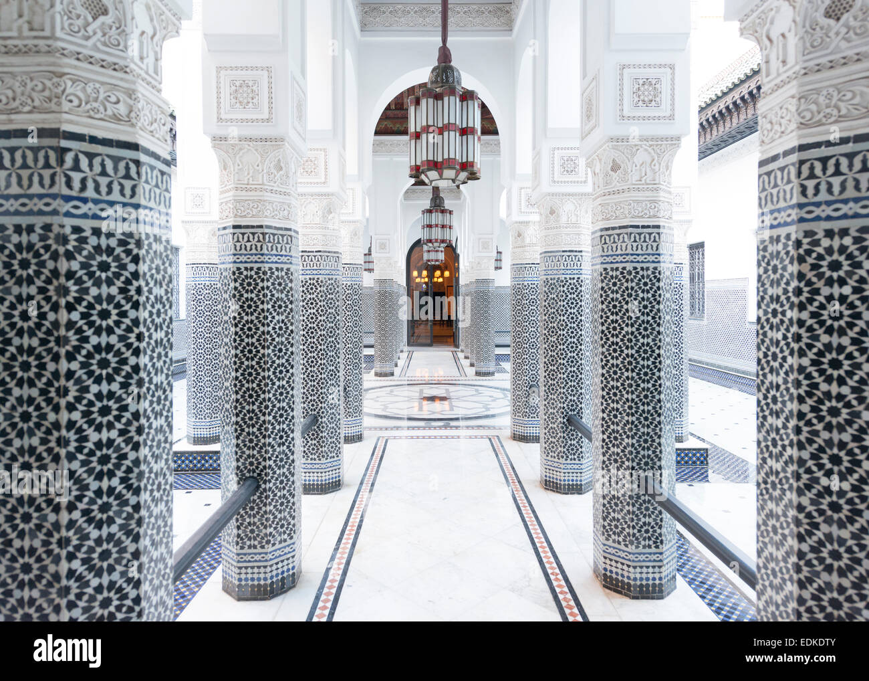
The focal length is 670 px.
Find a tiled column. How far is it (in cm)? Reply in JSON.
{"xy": [261, 362], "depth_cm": 389.0}
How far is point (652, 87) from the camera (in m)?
3.96
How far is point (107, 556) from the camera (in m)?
2.18
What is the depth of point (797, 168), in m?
2.25
